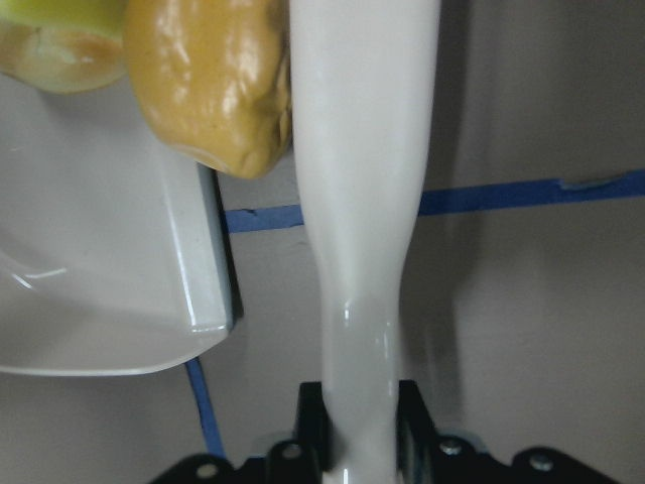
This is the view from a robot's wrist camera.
How far away from the viewer does point <608, 91> sit in centimetres? Answer: 15.9 cm
Tell me which of point <446, 268> and point <425, 40> is more distant from the lens. Answer: point <446, 268>
What's the range from the camera to point <263, 292> in centimetres? Answer: 21.9 cm
Depth-wise, which is further back, point <422, 64> or point <278, 383>? Answer: point <278, 383>
what is distance of point <428, 407> to the camera
Measure in centimetres. Answer: 21.8 cm
